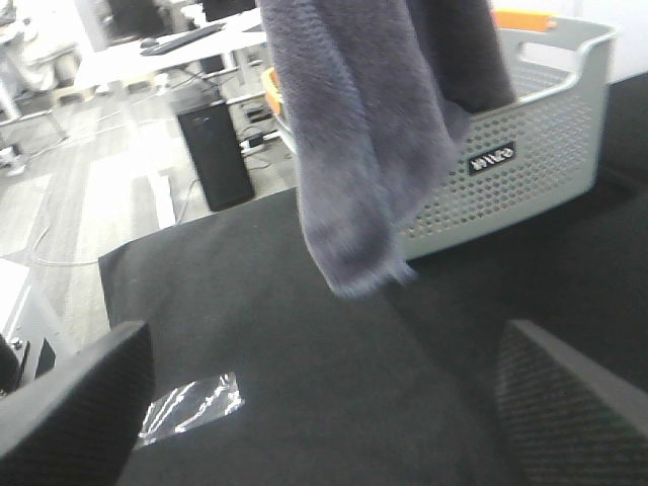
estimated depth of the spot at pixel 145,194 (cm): 235.8
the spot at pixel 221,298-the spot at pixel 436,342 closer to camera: spot at pixel 436,342
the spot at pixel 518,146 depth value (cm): 49.6
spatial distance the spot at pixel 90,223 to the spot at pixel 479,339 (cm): 213.8
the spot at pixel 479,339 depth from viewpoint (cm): 43.2
